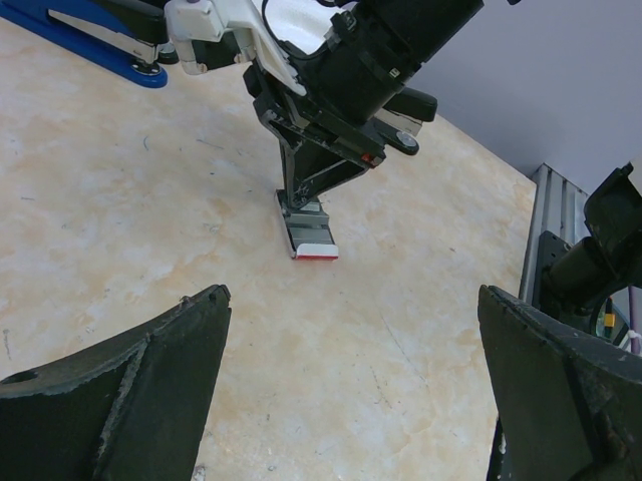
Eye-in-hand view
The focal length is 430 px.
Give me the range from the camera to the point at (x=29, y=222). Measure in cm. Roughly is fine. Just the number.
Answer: 28
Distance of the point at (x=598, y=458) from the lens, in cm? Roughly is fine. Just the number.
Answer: 7
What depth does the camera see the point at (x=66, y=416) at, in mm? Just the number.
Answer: 67
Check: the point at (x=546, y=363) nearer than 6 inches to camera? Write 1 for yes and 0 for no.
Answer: 1
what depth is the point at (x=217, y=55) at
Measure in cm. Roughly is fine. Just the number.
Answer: 24
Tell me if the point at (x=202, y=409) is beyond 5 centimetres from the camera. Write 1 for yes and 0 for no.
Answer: 1
